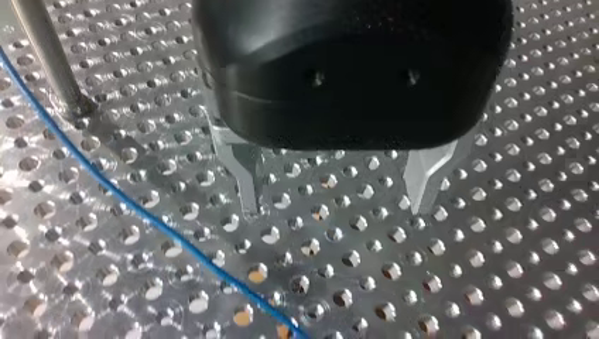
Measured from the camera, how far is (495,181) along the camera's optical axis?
24.3cm

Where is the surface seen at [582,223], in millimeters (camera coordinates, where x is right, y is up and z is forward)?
(152, -22, 236)

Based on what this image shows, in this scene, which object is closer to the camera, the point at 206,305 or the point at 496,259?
the point at 206,305

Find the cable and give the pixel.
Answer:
(143, 212)

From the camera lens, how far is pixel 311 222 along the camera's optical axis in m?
0.21

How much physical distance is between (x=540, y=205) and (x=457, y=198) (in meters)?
0.05

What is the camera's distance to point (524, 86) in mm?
289

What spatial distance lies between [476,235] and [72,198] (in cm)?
19.9

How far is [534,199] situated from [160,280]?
0.20 m

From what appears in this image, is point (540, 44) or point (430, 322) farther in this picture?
point (540, 44)

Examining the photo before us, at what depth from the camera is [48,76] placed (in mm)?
205

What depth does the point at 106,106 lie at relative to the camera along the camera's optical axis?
0.23 m

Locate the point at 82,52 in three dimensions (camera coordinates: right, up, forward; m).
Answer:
(-0.128, 0.075, 0.249)

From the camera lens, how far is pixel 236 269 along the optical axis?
0.19 metres

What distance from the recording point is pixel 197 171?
0.715 feet

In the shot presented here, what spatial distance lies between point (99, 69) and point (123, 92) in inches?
0.81

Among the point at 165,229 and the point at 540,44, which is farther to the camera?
the point at 540,44

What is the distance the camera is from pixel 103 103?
232 millimetres

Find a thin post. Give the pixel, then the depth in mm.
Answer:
[44,52], 193 mm
